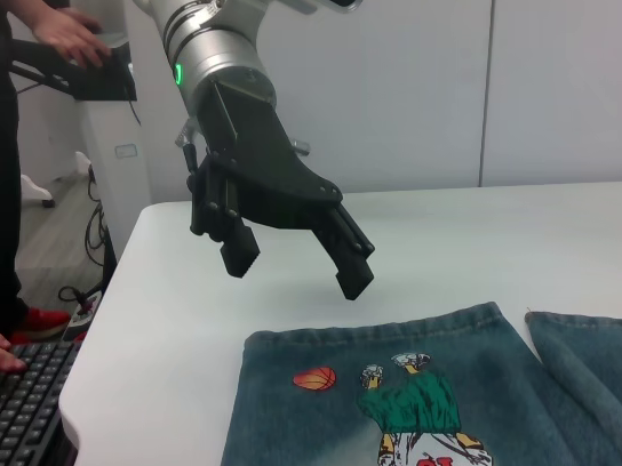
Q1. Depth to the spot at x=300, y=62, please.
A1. 31.4 in

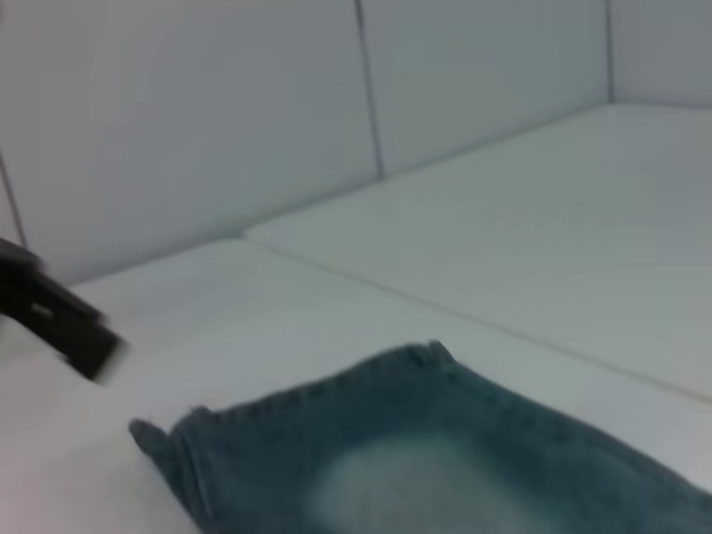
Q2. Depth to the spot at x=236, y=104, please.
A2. 38.7 in

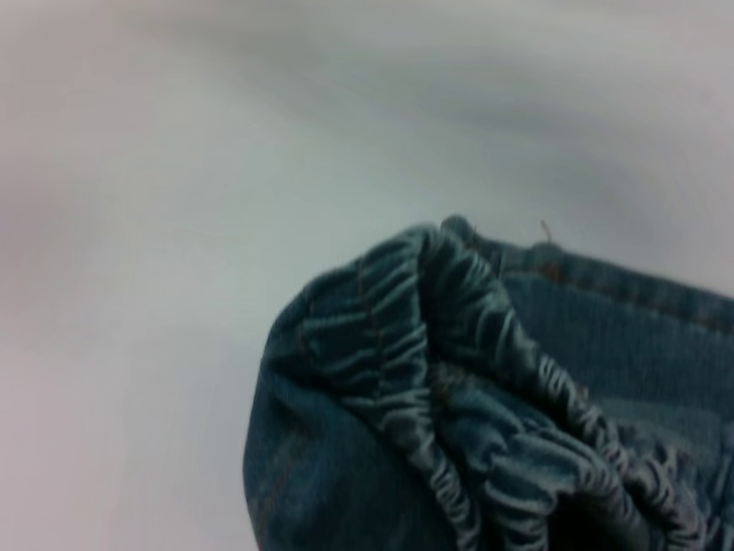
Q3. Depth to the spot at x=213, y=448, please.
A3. 9.7 in

